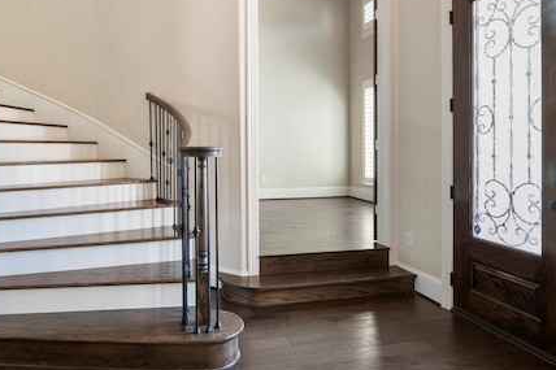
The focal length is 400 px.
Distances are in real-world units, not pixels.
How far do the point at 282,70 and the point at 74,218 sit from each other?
16.6 feet

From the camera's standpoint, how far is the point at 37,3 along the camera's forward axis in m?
3.81

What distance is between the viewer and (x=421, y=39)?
3.40m

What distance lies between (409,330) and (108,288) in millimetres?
2029

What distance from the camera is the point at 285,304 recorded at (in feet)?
10.7

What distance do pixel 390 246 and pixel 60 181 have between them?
9.92 feet

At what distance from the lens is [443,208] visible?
3.28 metres

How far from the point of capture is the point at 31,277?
2534 mm

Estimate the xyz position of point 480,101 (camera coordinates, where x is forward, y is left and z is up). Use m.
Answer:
(2.91, -1.39, 0.59)

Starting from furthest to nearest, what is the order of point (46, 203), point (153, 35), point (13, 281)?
1. point (153, 35)
2. point (46, 203)
3. point (13, 281)

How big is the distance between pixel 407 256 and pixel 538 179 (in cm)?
140

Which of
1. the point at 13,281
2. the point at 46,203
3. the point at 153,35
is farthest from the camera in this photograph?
the point at 153,35

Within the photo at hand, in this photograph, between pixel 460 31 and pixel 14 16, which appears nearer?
pixel 460 31

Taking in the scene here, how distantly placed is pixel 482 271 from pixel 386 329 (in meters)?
0.78

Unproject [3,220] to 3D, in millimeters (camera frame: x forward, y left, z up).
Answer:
(2623, 1926, -246)

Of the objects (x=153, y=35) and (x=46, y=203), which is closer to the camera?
(x=46, y=203)

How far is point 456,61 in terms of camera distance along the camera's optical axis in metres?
3.05

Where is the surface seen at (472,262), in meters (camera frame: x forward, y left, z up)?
(3.07, -1.36, -0.54)

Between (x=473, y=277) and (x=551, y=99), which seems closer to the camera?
(x=551, y=99)

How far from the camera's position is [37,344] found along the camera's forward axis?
7.12 ft

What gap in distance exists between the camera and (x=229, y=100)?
3426mm

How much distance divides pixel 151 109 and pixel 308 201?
12.2 ft

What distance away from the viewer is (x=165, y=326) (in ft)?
7.75
